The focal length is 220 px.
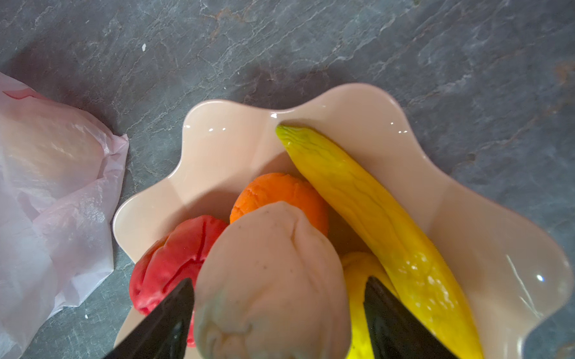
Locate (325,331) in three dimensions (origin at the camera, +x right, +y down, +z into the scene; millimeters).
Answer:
(12, 46, 73)

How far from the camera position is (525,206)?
0.15m

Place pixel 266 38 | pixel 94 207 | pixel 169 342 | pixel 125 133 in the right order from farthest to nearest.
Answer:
pixel 125 133
pixel 94 207
pixel 266 38
pixel 169 342

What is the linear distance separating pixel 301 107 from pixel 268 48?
0.314ft

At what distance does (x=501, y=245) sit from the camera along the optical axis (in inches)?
4.12

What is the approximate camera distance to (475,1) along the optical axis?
0.15 meters

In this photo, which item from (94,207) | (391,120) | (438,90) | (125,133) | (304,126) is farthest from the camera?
(125,133)

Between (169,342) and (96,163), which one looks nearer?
(169,342)

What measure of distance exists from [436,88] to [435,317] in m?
0.14

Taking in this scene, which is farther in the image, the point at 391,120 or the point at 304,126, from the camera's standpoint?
the point at 304,126

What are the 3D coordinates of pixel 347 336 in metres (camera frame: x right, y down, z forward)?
(0.020, 0.050, 0.078)

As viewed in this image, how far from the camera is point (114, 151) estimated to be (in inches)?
9.05

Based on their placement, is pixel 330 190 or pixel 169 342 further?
pixel 330 190

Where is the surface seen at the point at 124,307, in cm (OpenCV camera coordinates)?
(-18.1, 13.3, 23.7)

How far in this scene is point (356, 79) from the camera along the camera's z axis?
17.0 centimetres

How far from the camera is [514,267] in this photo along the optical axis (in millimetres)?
104

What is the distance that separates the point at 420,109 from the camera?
0.16 meters

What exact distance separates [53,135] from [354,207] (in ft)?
0.86

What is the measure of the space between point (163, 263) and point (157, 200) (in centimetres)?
5.2

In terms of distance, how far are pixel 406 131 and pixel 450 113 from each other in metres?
0.08

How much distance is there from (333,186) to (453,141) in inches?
4.06

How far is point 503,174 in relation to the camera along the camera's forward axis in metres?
0.15

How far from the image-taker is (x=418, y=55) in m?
0.16
